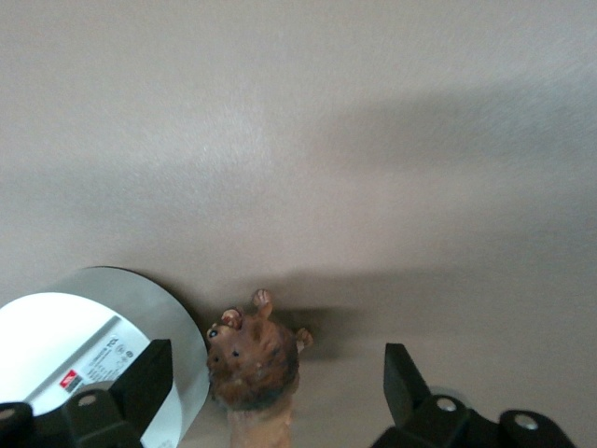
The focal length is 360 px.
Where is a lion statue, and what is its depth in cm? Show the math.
Pixel: (253, 358)
Endpoints: (208, 368), (298, 368)
Span in pixels = 298 - 208 = 90 px
True span ≈ 3.6 cm
Depth = focal length · true span / span in pixels = 360 · 3.6 / 90 = 14.4 cm
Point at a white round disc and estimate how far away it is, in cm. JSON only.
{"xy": [56, 345], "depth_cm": 18.1}
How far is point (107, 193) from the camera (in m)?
0.192
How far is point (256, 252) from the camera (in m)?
0.187
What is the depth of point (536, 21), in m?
0.147
